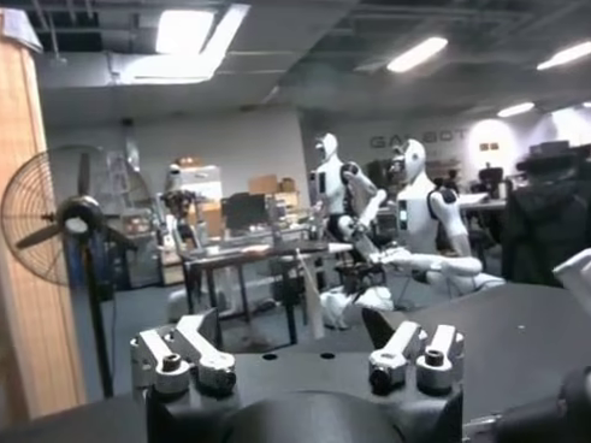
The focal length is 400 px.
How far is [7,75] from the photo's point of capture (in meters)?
1.61

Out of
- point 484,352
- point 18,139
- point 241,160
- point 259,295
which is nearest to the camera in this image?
point 484,352

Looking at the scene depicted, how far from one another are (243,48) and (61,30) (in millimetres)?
2318

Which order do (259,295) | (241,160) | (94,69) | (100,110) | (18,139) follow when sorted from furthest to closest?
(241,160)
(100,110)
(94,69)
(259,295)
(18,139)

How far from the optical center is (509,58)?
7.01 m

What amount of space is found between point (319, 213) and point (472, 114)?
505.7cm

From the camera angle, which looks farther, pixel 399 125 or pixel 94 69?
pixel 399 125

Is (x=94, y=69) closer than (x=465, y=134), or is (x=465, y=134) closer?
(x=94, y=69)

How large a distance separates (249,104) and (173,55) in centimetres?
187.7

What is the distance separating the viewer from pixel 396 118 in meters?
7.17

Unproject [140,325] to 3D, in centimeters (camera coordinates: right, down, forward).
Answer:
(-157.6, 105.3, 391.2)

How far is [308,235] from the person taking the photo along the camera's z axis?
3.48 m

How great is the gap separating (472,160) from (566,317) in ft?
22.69

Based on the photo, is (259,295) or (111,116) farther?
(111,116)

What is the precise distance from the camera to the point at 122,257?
6005 millimetres

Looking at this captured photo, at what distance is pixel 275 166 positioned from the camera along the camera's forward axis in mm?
7513

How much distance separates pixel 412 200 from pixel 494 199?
224.0 cm

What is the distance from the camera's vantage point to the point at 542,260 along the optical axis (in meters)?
2.23

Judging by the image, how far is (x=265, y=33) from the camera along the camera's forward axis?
5.09 m

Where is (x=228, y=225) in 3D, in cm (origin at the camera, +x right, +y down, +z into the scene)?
(-67.6, 4.2, 391.1)

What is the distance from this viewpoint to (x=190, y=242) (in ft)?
13.93

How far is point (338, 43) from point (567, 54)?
12.948 ft

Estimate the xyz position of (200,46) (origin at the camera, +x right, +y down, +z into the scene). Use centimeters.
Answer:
(-132.8, -243.0, 541.8)
